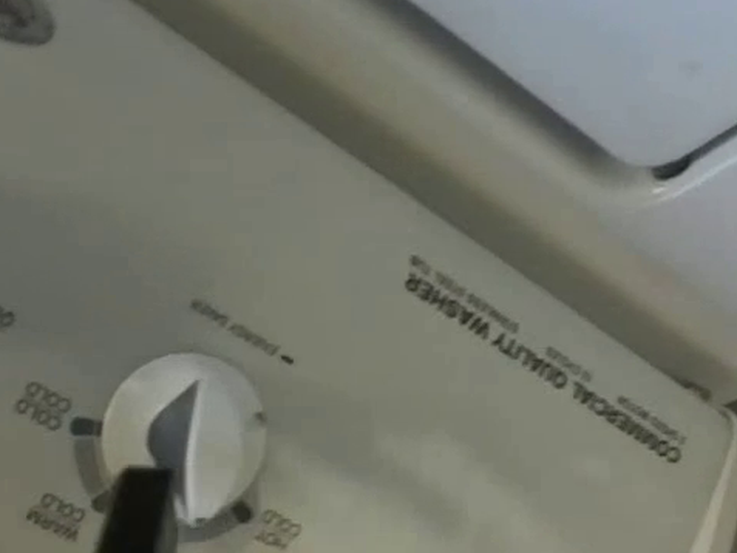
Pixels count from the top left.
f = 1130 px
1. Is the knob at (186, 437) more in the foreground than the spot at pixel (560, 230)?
yep
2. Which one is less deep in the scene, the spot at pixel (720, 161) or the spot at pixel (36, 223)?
spot at pixel (36, 223)
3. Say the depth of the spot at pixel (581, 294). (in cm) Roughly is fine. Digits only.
35
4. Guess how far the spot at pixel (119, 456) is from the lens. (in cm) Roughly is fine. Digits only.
25
